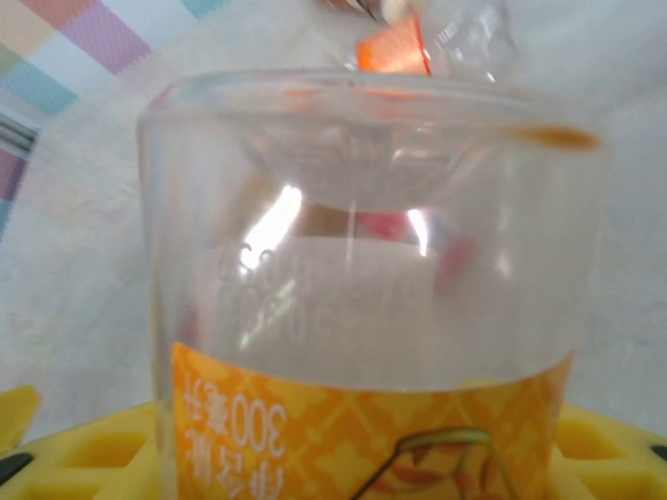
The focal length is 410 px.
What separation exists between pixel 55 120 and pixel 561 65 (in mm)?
715

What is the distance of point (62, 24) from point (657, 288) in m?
0.693

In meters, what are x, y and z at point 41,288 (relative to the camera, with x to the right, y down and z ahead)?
(-0.336, 0.043, 0.474)

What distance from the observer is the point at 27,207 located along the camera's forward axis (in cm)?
58.0

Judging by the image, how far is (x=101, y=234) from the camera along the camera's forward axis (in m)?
0.447

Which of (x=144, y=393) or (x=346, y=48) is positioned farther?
(x=346, y=48)

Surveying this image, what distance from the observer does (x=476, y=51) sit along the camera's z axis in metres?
0.280

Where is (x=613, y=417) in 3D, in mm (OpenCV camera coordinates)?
(122, 71, 174)

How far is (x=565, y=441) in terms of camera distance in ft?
0.230

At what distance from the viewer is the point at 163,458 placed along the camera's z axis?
0.202 feet

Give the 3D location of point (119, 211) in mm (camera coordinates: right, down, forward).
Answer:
(-228, -43, 445)

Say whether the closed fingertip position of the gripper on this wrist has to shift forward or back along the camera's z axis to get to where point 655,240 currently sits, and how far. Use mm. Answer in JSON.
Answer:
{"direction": "forward", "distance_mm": 96}

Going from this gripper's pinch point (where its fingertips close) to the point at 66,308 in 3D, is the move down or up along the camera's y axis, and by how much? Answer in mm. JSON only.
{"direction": "down", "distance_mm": 26}

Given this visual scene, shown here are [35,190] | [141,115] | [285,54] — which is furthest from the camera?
[35,190]

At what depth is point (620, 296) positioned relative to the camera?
0.616 ft

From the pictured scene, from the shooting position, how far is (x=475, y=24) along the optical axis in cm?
28.9

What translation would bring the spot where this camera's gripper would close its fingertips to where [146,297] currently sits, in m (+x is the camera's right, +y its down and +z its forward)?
(-0.165, 0.006, 0.274)

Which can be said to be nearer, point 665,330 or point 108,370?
point 665,330

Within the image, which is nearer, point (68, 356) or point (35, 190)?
point (68, 356)

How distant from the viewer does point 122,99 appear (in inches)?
21.57

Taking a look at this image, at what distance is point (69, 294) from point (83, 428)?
0.436m

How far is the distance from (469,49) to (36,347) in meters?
0.498

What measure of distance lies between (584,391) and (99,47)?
2.228 feet

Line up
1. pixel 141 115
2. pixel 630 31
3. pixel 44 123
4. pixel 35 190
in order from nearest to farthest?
pixel 630 31, pixel 141 115, pixel 35 190, pixel 44 123

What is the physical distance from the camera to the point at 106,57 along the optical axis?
584 mm

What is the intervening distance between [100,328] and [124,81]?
1.198 ft

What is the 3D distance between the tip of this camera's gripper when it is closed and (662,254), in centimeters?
18.0
